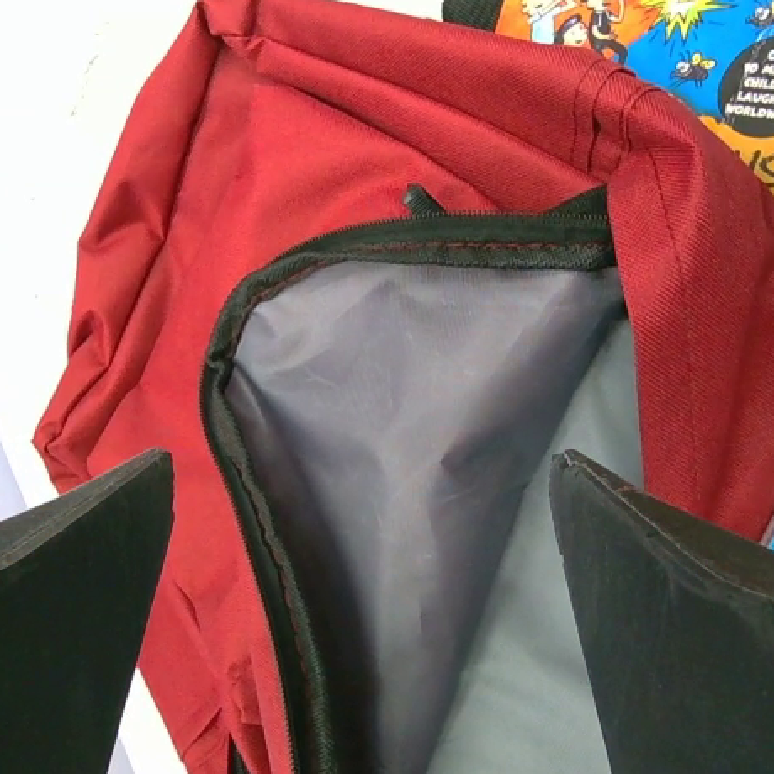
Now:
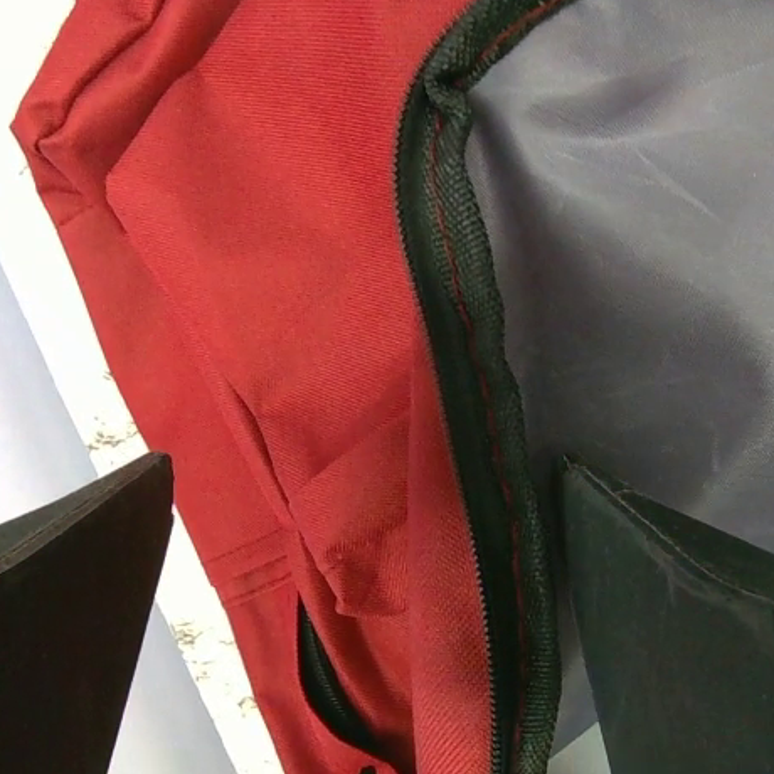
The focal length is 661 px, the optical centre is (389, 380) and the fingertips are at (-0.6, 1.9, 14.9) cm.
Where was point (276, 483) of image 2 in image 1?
[207, 646]
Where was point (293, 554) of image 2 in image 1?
[224, 703]
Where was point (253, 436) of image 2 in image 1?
[190, 613]
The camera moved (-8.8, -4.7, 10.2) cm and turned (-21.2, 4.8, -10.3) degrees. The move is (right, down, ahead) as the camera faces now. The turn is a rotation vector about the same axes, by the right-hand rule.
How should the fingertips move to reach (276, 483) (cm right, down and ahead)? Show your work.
Match in image 1: (207, 646)
Lens distortion: small
Without the rotation = (207, 646) rotated by (21.2, -4.8, 10.3) degrees = (138, 354)
Parallax in x = 138 − 276 = -138 px
Pixels from centre = 138 − 389 = -251 px
Depth = (focal length × move right − pixels from centre × move ahead) / parallax = (661 × (-8.8) − (-251) × 10.2) / (-138) = (-5816.8 − (-2560.2)) / (-138) = -3256.6 / (-138) = 23.6 cm
Right of the camera = (x − centre x) × depth / focal length = (276 − 389) × 23.6 / 661 = -4.0 cm
Down from the camera = (y − centre y) × depth / focal length = (483 − 380) × 23.6 / 661 = 3.7 cm
From the fingertips = (right, down, depth) − fingertips = (-4.0, 3.7, 23.6) − (-0.6, 1.9, 14.9) = (-3.4, 1.8, 8.7) cm
Is that point where the fingertips would close? no
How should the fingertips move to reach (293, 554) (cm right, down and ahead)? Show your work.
Match in image 1: (224, 703)
Lens distortion: small
Without the rotation = (224, 703) rotated by (21.2, -4.8, 10.3) degrees = (151, 406)
Parallax in y = 406 − 554 = -148 px
Pixels from centre = 406 − 380 = 26 px
Depth = (focal length × move down − pixels from centre × move ahead) / parallax = (661 × (-4.7) − 26 × 10.2) / (-148) = (-3106.7 − 265.2) / (-148) = -3371.9 / (-148) = 22.8 cm
Right of the camera = (x − centre x) × depth / focal length = (293 − 389) × 22.8 / 661 = -3.3 cm
Down from the camera = (y − centre y) × depth / focal length = (554 − 380) × 22.8 / 661 = 6.0 cm
From the fingertips = (right, down, depth) − fingertips = (-3.3, 6.0, 22.8) − (-0.6, 1.9, 14.9) = (-2.7, 4.1, 7.9) cm
Is that point where the fingertips would close? no
